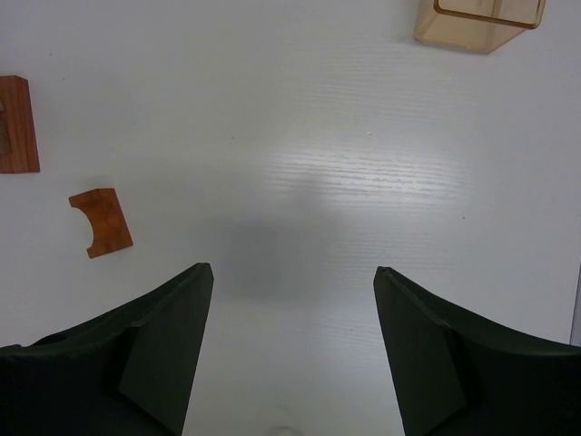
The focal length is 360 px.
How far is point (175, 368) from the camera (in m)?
0.104
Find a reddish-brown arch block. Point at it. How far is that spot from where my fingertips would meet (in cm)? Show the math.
Where the fingertips would meet: pixel (290, 274), depth ≈ 14.9 cm
Reddish-brown arch block: pixel (100, 204), depth ≈ 33.3 cm
Forward = object depth - fingertip depth = 33.3 - 14.9 = 18.4 cm
Right of the fingertips ≈ -18.2 cm
Down from the fingertips ≈ -3.8 cm
Distance = √(forward² + right² + down²) = √(18.4² + (-18.2)² + (-3.8)²) = 26.2 cm
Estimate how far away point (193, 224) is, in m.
0.349
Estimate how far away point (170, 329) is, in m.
0.100
